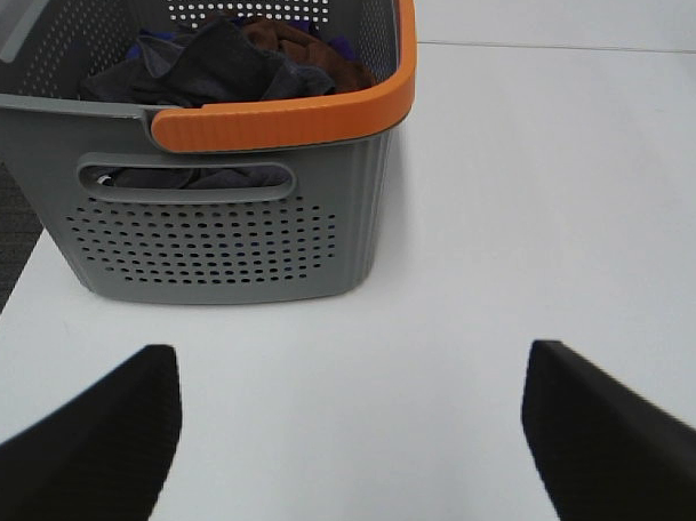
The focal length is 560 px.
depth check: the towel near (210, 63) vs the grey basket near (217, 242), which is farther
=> The towel, by depth.
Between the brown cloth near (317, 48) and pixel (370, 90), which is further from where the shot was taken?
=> The farther one is the brown cloth near (317, 48).
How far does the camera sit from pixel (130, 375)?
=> About 10.0cm.
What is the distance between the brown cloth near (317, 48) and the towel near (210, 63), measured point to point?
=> Best guess: 13.2cm.
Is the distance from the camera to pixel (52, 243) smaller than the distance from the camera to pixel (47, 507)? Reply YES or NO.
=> NO
